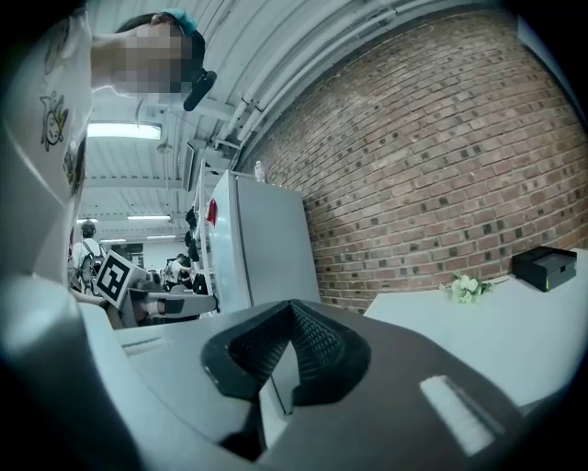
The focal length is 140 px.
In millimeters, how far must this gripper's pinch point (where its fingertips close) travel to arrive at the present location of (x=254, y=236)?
584

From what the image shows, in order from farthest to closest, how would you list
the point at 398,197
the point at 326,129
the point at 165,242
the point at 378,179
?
the point at 165,242 → the point at 326,129 → the point at 378,179 → the point at 398,197

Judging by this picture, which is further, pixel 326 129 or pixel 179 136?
pixel 179 136

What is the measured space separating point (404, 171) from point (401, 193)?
0.378 feet

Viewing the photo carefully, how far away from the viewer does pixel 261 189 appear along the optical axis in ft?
2.447

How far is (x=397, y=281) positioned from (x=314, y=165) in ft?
3.018

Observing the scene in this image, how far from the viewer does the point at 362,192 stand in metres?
0.724

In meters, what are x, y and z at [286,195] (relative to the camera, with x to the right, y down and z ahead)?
(-0.041, -0.258, 0.871)

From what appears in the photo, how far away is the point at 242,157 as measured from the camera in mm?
1863

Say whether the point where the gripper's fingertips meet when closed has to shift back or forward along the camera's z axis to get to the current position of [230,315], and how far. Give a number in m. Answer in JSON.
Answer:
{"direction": "back", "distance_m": 0.027}

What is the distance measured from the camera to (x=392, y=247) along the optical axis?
2.045ft

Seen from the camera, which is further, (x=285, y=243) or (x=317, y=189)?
(x=317, y=189)

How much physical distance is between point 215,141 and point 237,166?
0.583 m

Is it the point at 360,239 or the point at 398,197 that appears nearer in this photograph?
the point at 398,197

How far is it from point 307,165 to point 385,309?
41.39 inches

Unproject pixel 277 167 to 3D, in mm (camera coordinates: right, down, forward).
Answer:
(-143, -664, 1275)

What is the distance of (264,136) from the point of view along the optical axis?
4.778 ft

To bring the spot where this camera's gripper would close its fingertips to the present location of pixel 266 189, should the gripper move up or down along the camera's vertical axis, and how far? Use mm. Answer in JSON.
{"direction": "up", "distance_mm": 317}

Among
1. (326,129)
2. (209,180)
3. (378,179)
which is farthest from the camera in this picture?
(209,180)

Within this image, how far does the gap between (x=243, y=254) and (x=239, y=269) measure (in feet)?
0.230

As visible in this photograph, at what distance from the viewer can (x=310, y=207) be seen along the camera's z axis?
1012 millimetres

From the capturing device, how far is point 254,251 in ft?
2.116

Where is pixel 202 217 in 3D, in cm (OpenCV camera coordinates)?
(-69.1, -13.9, 95.2)

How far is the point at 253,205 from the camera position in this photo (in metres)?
0.689

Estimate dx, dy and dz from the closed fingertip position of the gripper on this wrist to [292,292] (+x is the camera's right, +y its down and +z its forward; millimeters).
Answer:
(7, 266, 644)

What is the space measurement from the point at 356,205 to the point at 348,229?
0.149 metres

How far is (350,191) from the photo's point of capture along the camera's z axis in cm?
77.7
